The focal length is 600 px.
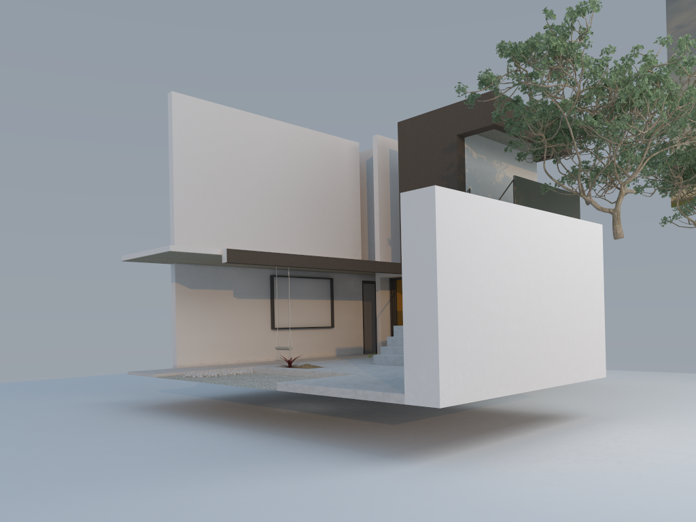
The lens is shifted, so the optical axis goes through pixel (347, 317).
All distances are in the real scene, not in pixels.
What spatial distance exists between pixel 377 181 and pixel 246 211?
3846mm

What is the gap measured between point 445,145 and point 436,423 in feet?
24.0

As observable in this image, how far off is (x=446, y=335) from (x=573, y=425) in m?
3.46

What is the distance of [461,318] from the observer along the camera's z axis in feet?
21.8

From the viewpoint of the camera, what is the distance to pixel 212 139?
13227 millimetres

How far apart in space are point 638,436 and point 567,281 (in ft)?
7.42

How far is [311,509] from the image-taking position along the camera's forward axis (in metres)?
5.05

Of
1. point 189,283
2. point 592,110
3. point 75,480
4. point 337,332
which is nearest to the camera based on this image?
point 75,480

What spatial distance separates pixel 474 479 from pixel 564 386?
874 centimetres

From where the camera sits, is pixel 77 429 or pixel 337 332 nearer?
pixel 77 429

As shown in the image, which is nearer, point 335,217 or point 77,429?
point 77,429

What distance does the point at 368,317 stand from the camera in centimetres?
1663

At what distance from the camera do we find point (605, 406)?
1050cm

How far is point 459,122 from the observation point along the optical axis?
44.4 feet

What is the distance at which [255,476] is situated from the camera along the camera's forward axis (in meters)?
6.19

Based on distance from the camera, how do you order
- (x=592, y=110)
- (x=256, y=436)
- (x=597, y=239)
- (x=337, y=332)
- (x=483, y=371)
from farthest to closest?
(x=337, y=332) → (x=592, y=110) → (x=597, y=239) → (x=256, y=436) → (x=483, y=371)

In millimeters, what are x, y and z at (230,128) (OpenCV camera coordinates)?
(-2664, -4268, 13557)

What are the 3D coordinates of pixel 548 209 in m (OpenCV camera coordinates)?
(4.70, -2.55, 14.10)

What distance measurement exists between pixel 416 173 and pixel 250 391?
6529mm

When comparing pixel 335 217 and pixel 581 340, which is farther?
pixel 335 217

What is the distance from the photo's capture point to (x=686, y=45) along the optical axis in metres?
9.16

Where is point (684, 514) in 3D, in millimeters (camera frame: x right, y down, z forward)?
(2637, 1547, 4708)

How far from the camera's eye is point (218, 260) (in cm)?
1217
